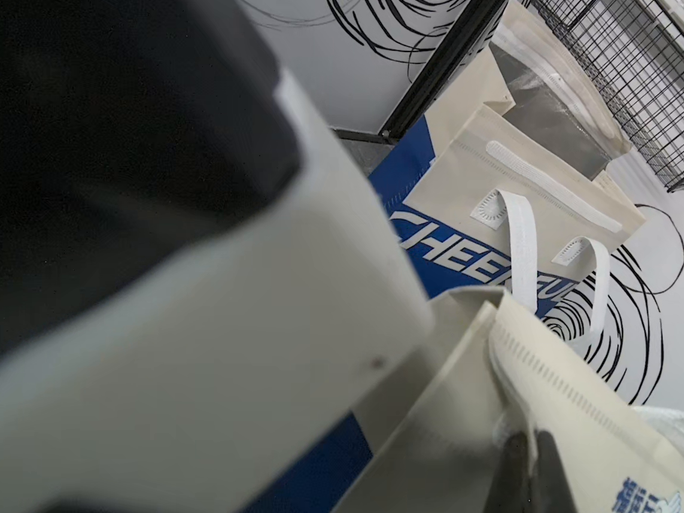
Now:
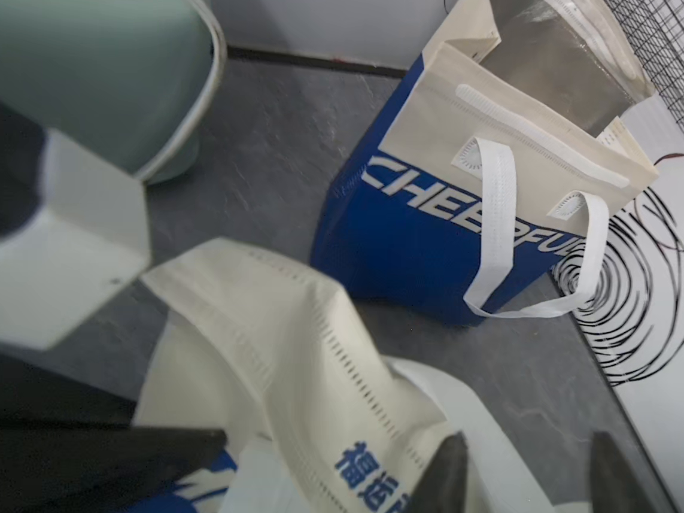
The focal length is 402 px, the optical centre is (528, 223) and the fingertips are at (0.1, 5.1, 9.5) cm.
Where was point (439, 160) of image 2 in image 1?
[459, 213]
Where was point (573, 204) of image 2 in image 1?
[575, 249]
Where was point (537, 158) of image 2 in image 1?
[548, 208]
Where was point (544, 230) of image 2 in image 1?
[546, 277]
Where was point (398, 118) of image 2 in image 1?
[428, 173]
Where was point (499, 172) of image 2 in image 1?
[522, 220]
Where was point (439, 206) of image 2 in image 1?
[453, 258]
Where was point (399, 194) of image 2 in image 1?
[416, 247]
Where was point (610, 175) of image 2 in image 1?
[608, 220]
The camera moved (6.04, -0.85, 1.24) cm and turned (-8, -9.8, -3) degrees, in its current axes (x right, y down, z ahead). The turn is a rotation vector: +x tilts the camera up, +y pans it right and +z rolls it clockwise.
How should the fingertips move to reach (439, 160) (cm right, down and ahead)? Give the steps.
In image 1: (459, 213)
Lens distortion: small
Without the rotation = (459, 213) rotated by (8, 9.8, 3) degrees = (530, 155)
Shift in x = 530 - 439 = 91 px
Pixels from centre = 530 - 528 = 2 px
Depth = (focal length * move right - pixels from centre * move ahead) / shift = (402 * 6.04 - 2 * 1.24) / 91 = (2428.08 - 2.48) / 91 = 2425.6 / 91 = 26.7 cm
Right of the camera ≈ -5.9 cm
Down from the camera ≈ -3.9 cm
Offset = (right, down, depth) - fingertips = (-5.9, -3.9, 26.7) - (0.1, 5.1, 9.5) = (-6.0, -9.0, 17.2) cm
If I closed now, would that point be between the fingertips? no
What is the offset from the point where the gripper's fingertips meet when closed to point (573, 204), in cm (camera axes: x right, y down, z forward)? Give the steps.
In image 1: (575, 249)
Lens distortion: small
Without the rotation = (575, 249) rotated by (8, 9.8, 3) degrees = (647, 197)
Shift in x = 647 - 573 = 74 px
Pixels from centre = 647 - 528 = 119 px
Depth = (focal length * move right - pixels from centre * move ahead) / shift = (402 * 6.04 - 119 * 1.24) / 74 = (2428.08 - 147.56) / 74 = 2280.52 / 74 = 30.8 cm
Right of the camera ≈ 3.5 cm
Down from the camera ≈ -1.3 cm
Offset = (right, down, depth) - fingertips = (3.5, -1.3, 30.8) - (0.1, 5.1, 9.5) = (3.4, -6.4, 21.3) cm
If I closed now, would that point be between the fingertips? no
